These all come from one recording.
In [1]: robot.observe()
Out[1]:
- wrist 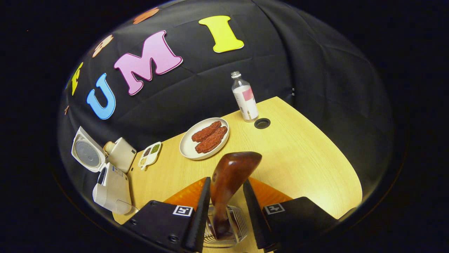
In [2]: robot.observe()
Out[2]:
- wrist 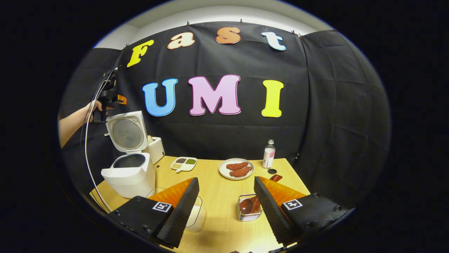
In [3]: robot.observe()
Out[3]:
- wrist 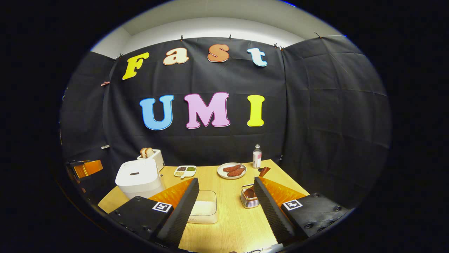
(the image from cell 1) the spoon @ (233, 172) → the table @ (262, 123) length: 0.31m
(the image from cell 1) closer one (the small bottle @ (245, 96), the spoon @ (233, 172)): the spoon
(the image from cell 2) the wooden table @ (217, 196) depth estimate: 0.40m
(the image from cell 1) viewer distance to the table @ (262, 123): 0.35m
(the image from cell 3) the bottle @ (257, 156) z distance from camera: 0.73m
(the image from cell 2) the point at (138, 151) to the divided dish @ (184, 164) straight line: 0.31m
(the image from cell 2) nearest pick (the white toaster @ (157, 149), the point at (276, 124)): the white toaster @ (157, 149)
